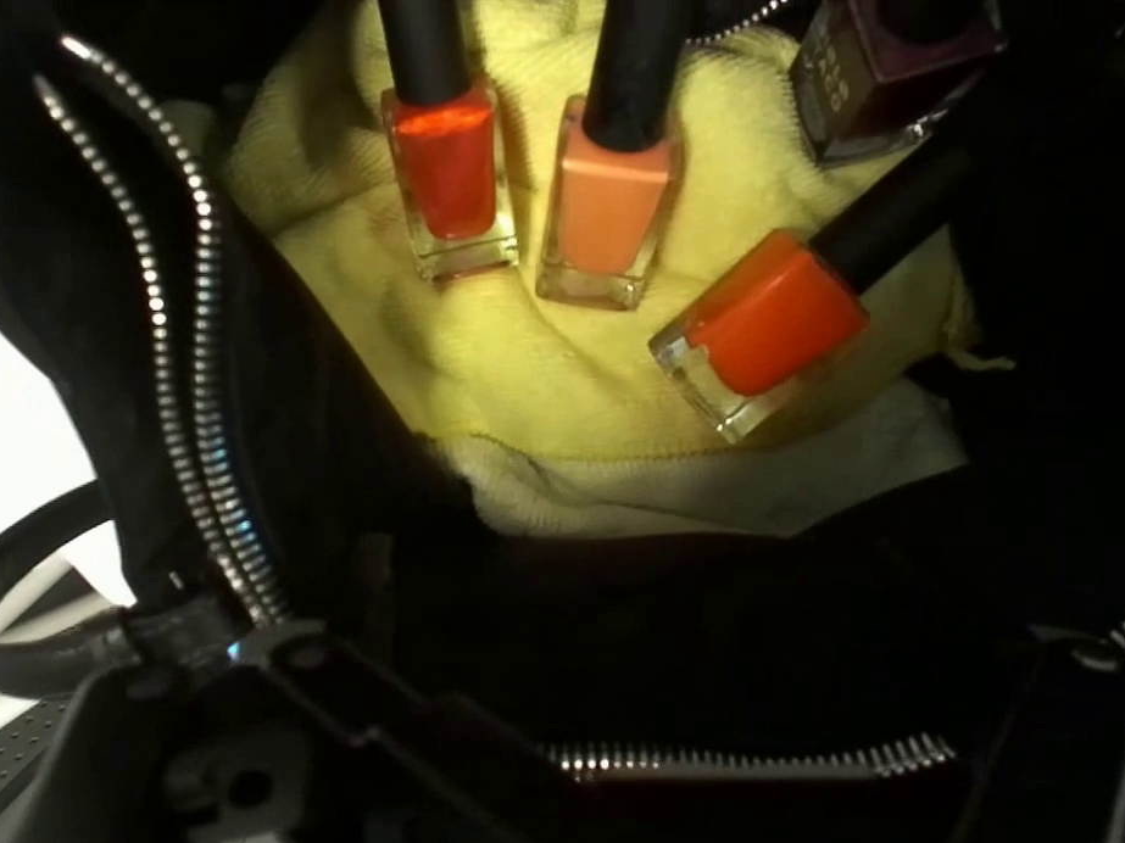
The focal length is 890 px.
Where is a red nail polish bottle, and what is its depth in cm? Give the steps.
Pixel: (441, 105)
Endpoints: (390, 143), (499, 126)
Span in pixels = sqrt((499 - 390)^2 + (143 - 126)^2) = 110 px
Actual span ≈ 2.5 cm
Distance = focal length * actual span / span in pixels = 890 * 2.5 / 110 = 20.2 cm
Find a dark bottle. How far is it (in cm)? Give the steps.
Pixel: (896, 52)
Endpoints: (792, 82), (972, 82)
Span in pixels = 972 - 792 = 180 px
Actual span ≈ 3.7 cm
Distance = focal length * actual span / span in pixels = 890 * 3.7 / 180 = 18.3 cm
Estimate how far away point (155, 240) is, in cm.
13.6
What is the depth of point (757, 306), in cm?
20.0
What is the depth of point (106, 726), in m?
0.100
